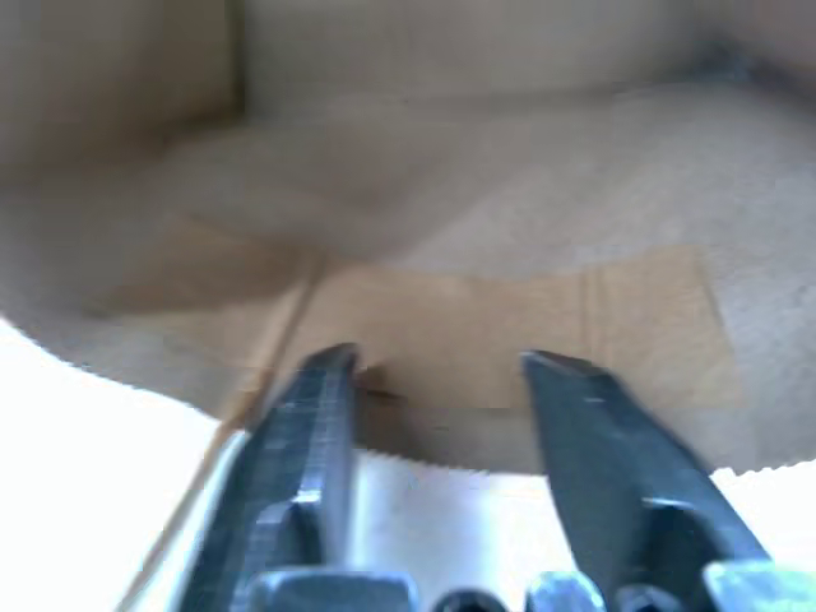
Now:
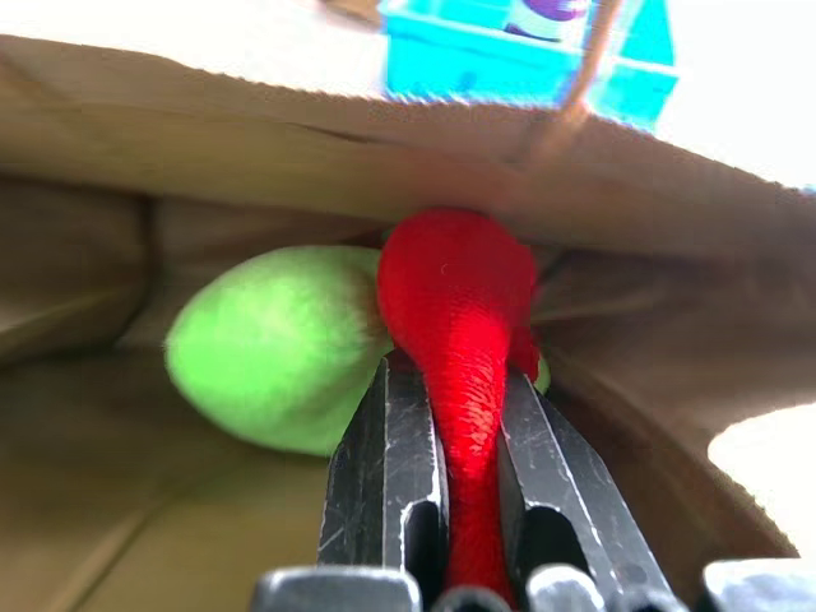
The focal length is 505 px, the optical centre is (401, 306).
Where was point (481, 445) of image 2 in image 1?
moved
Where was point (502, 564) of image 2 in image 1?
on the gripper
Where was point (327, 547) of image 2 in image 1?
on the gripper
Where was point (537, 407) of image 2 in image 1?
on the gripper
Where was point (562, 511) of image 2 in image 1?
on the gripper
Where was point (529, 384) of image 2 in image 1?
on the gripper
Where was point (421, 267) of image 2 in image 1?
out of view
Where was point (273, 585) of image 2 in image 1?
on the gripper
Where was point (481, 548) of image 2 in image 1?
moved
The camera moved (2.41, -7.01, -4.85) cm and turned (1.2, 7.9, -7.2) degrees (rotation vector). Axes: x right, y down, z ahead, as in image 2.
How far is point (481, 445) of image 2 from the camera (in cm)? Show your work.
Same point in image 1: it moved, so can't triangulate
Depth by eye ≈ 6.7 cm
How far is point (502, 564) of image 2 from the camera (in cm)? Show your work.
Same point in image 1: it moves with the camera, so can't triangulate
Depth by eye ≈ 6.2 cm
